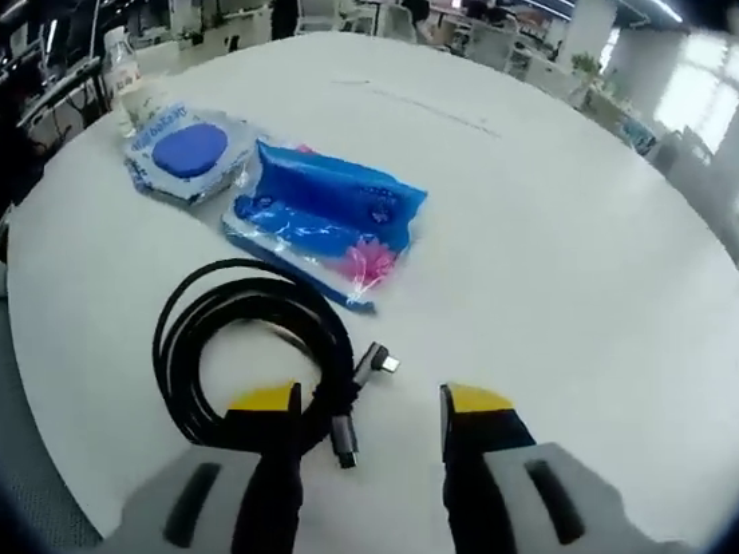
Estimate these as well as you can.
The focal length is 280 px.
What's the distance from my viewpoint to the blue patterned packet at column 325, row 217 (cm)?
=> about 18.1 cm
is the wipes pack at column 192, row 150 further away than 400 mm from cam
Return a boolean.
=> false
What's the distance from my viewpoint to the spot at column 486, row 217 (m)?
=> about 0.220 m
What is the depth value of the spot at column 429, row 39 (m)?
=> about 1.623 m
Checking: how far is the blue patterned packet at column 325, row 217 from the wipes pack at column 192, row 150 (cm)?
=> about 17.8 cm
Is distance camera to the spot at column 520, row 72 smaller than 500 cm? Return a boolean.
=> true
